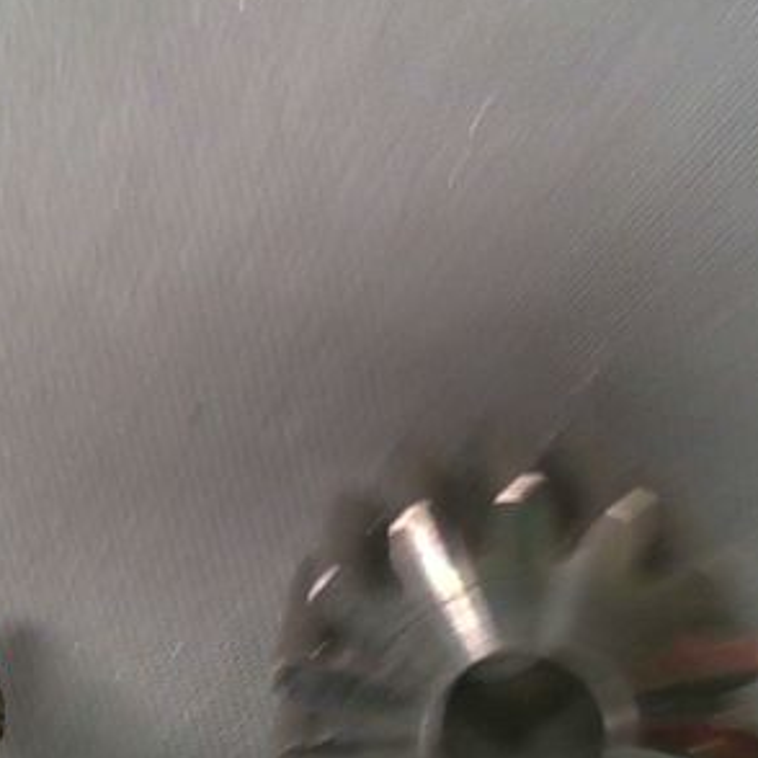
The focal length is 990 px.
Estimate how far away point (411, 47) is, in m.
0.091
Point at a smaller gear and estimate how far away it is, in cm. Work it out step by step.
Position in the image: (524, 594)
Edges: (274, 733), (756, 682)
Size in the image = √((756 - 274)² + (733 - 682)²) = 485 px
Actual size ≈ 3.9 cm
Depth = focal length × actual size / size in the image = 990 × 3.9 / 485 = 8.0 cm
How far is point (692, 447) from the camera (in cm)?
9.8
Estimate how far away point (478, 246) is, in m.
0.095
